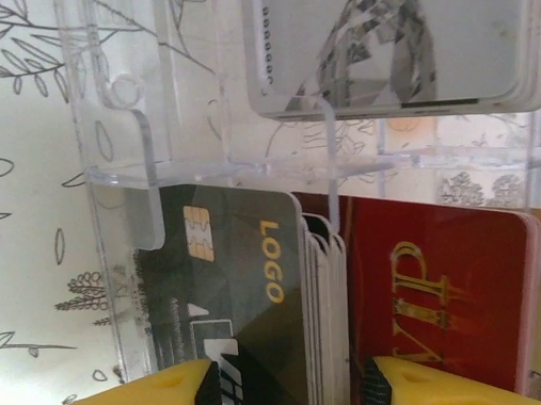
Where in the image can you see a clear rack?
[114,177]

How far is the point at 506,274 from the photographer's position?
6.7 cm

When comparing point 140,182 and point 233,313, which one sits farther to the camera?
point 140,182

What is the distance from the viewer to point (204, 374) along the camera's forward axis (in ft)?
0.266

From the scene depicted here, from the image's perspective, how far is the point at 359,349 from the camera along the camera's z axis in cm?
9.1

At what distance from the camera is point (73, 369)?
0.104m

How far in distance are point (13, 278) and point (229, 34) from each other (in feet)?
0.265

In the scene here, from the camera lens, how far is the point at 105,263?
0.105 m

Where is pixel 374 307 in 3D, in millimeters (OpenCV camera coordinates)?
(22, 22, 87)

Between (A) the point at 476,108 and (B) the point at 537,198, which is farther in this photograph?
(B) the point at 537,198

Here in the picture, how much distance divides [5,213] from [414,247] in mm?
86

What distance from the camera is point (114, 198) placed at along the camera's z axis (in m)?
0.104

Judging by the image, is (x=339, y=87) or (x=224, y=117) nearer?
(x=339, y=87)

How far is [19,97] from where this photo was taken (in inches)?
3.58

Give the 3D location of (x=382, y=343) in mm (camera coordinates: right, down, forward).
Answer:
(24, 30, 87)

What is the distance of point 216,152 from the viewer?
4.62 inches

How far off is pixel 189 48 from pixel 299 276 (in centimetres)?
7.0
